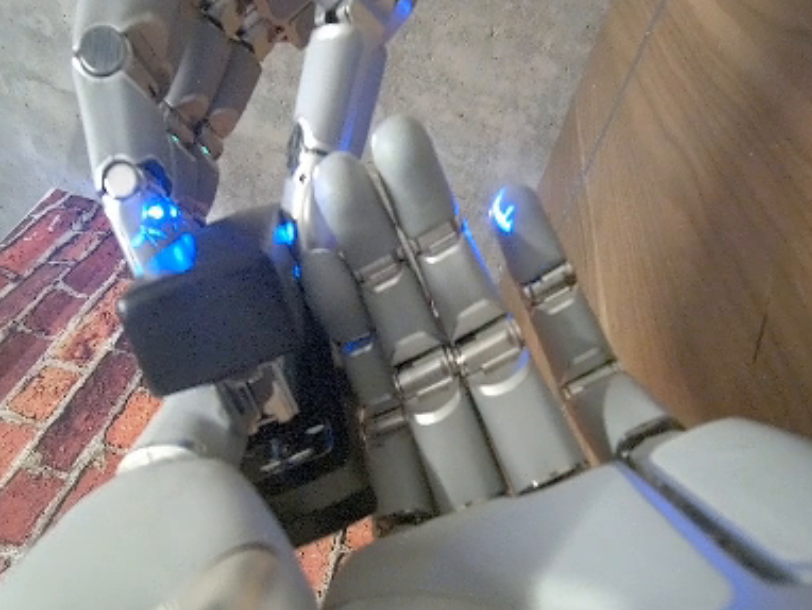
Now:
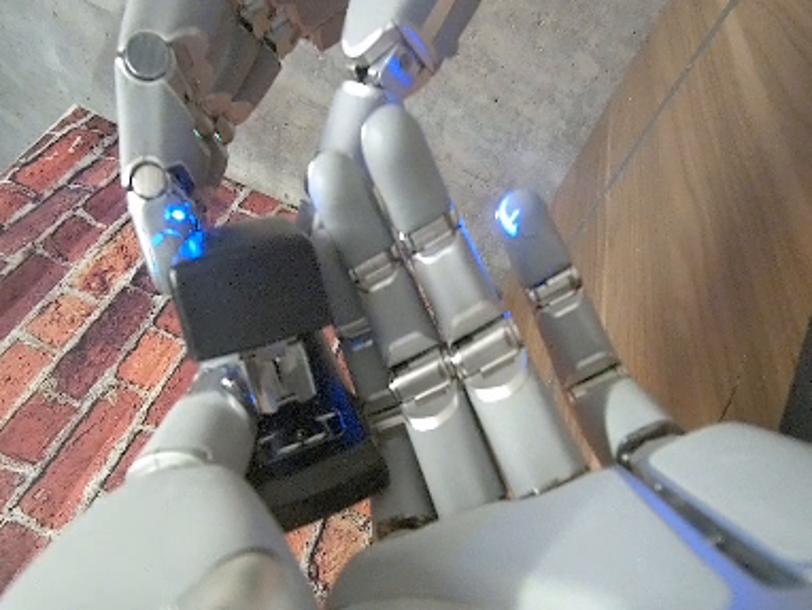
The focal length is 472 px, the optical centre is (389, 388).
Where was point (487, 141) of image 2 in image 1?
[458, 157]
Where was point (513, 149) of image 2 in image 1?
[485, 162]
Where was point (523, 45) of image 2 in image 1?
[480, 58]
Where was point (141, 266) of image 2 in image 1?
[124, 328]
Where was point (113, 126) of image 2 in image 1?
[91, 202]
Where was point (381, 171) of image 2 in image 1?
moved
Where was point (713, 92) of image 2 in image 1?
[677, 45]
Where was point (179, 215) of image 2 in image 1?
moved
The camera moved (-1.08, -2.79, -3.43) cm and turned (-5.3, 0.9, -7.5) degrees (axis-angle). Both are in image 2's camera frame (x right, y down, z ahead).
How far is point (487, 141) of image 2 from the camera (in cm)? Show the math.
Same point in image 1: (458, 157)
Lens distortion: small, but non-square pixels can throw off triangulation
Estimated depth ≈ 78.0 cm
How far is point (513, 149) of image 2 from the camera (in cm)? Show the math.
Same point in image 1: (485, 162)
Lens distortion: small, but non-square pixels can throw off triangulation
Estimated depth ≈ 77.8 cm
